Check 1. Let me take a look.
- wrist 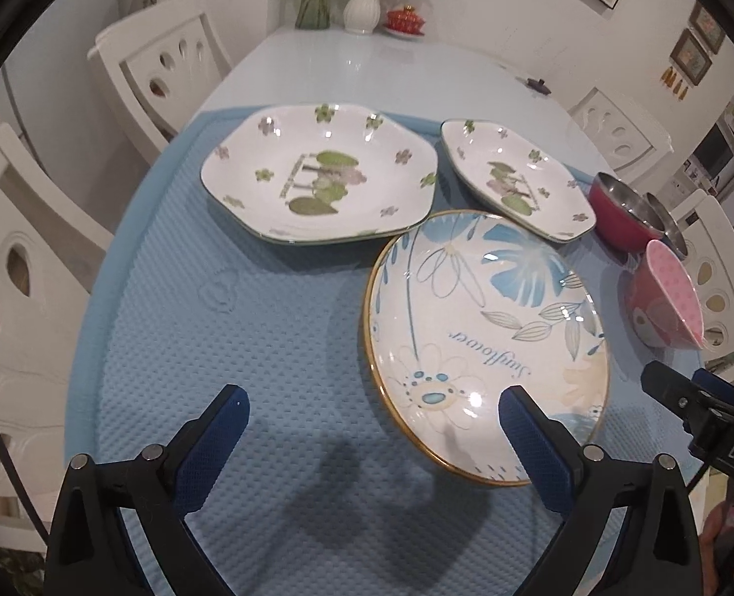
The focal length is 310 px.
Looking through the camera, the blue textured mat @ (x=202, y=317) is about 6.9 in away.
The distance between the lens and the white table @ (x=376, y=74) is 15.7 in.
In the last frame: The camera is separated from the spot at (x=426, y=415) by 6.4 in.
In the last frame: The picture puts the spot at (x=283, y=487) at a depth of 5.5 in.
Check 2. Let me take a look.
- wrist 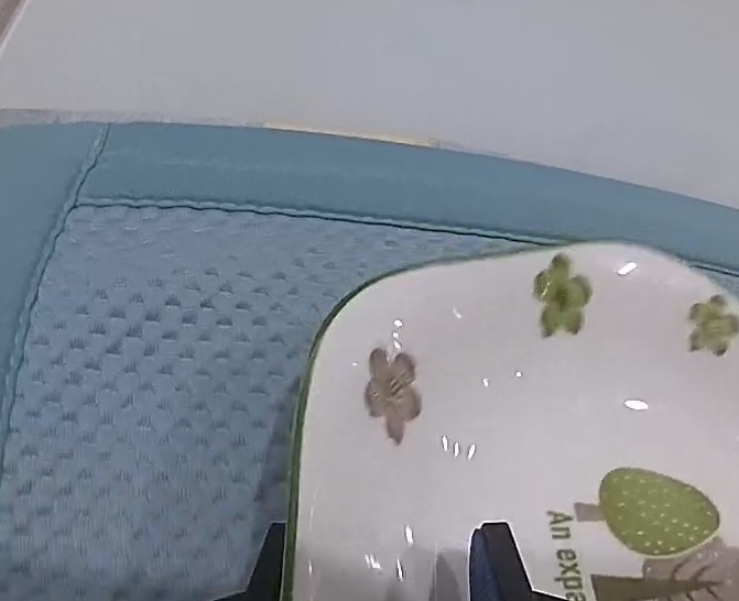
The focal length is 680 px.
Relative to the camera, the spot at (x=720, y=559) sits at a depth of 5.7 in.
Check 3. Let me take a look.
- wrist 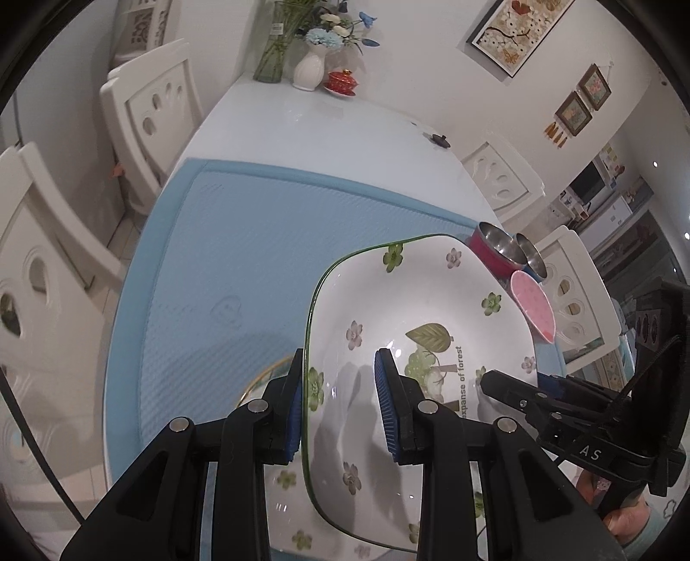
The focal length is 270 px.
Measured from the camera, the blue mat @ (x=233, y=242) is 10.8 in away.
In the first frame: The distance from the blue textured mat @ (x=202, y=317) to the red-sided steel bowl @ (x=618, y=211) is 15.9 in.
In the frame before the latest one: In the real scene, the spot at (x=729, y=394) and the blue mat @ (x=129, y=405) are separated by 6.0 in, point to point.
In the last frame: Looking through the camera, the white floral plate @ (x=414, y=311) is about 6.5 in away.
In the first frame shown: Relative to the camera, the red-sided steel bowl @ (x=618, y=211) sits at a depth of 9.5 in.
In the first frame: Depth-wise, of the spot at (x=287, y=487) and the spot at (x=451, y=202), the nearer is the spot at (x=287, y=487).
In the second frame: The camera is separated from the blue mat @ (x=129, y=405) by 5.4 in.
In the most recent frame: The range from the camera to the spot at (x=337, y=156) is 18.4 in.
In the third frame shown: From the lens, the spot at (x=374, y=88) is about 29.7 in away.
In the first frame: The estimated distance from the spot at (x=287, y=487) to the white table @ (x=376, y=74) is 21.2 in.
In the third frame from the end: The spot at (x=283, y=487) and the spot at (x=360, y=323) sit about 4.4 in from each other.
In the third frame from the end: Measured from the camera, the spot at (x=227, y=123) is 10.5 in away.
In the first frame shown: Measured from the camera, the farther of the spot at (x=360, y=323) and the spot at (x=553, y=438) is the spot at (x=360, y=323).
